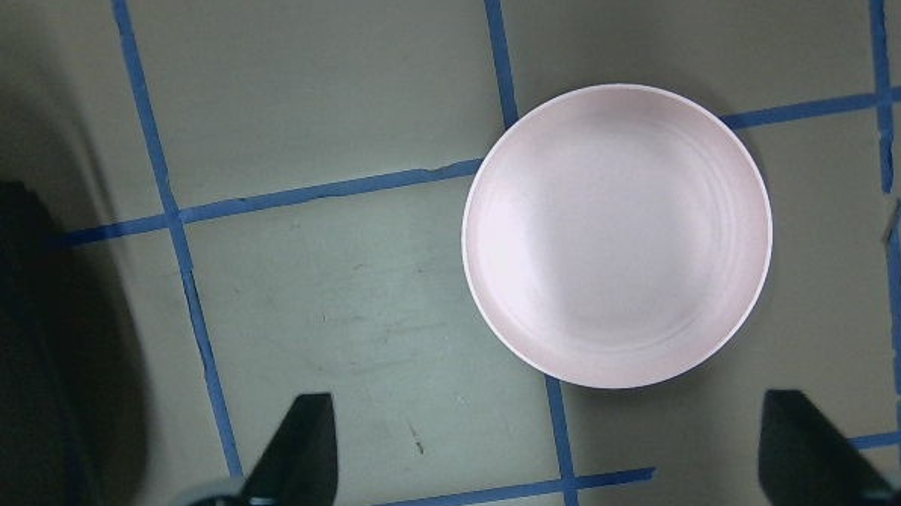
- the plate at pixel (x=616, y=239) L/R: Right.
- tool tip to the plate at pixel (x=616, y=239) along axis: 31.5 centimeters.
